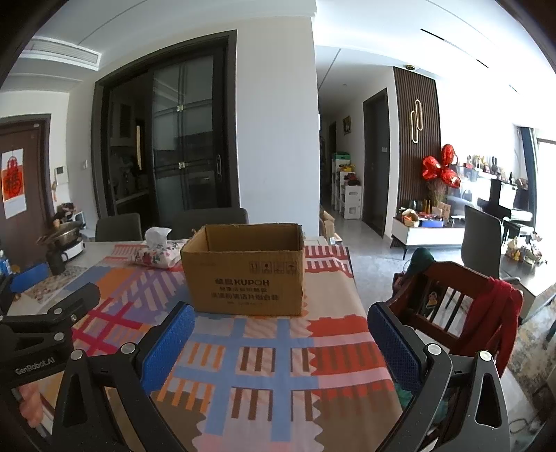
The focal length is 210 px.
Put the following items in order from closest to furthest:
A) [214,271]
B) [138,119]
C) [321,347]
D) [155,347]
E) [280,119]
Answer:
[155,347] < [321,347] < [214,271] < [280,119] < [138,119]

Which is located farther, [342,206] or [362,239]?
[342,206]

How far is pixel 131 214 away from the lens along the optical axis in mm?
949

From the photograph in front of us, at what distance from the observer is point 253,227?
0.489 metres

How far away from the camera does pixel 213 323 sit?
0.390 meters

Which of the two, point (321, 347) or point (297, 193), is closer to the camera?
point (321, 347)

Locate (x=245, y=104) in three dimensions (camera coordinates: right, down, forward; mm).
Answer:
(-254, -959, 1294)

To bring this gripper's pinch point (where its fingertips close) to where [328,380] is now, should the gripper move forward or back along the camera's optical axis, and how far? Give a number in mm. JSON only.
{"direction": "forward", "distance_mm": 135}

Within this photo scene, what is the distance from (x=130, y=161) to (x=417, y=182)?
405.8 cm

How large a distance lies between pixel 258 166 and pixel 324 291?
3.940 feet

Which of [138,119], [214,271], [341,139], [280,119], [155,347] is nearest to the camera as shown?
[155,347]

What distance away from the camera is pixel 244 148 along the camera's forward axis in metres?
1.416

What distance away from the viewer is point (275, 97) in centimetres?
128.0

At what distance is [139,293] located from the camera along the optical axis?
18.53 inches

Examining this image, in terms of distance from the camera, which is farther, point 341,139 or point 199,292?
point 341,139

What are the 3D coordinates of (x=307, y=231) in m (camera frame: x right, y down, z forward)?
(0.201, -0.059, 1.644)

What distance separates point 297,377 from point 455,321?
1532 mm

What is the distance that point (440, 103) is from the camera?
1737 millimetres

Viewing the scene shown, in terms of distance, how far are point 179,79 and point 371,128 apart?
282.6 centimetres

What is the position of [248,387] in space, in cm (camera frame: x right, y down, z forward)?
(-4.8, 21.7, 25.7)

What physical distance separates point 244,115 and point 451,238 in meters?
2.592

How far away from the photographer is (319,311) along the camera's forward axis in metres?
0.423

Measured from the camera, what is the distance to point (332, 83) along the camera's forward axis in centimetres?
262.7

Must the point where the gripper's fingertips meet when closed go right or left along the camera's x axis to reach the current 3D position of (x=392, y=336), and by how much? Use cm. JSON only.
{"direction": "right", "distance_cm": 4.9}

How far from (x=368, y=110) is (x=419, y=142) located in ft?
4.083

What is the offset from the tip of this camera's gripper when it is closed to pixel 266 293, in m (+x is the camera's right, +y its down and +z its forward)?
(-0.029, 0.064, 0.259)

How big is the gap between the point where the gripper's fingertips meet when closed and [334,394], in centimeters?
22.6
